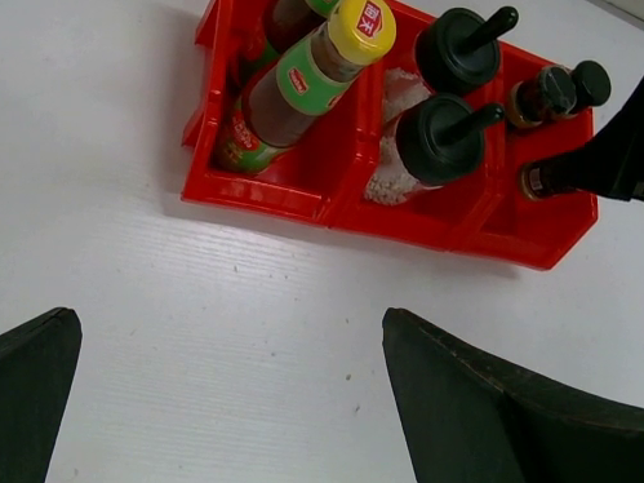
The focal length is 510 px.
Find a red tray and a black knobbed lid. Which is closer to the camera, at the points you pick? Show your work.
Red tray: at (480, 216), depth ≈ 41.4 cm
Black knobbed lid: at (457, 49), depth ≈ 36.7 cm
Compare the depths: 36.7 < 41.4
Closer to the camera: black knobbed lid
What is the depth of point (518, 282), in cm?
49.9
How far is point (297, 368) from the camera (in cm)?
40.1
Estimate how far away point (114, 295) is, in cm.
35.9
